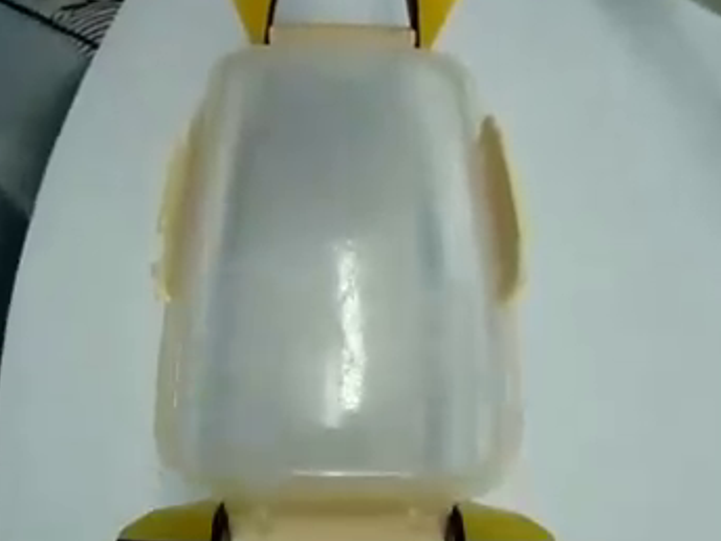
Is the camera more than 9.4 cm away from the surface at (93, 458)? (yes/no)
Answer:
yes
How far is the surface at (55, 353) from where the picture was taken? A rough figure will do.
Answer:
20 cm
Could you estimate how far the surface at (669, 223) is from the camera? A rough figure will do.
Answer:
26 cm
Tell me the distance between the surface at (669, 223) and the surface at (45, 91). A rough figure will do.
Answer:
47 cm
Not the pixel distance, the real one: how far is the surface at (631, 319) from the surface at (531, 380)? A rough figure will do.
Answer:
8 cm
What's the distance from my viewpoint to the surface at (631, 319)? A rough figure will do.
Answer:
23 cm
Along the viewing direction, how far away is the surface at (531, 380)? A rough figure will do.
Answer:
21 cm
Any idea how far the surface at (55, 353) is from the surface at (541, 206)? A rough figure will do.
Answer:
29 cm
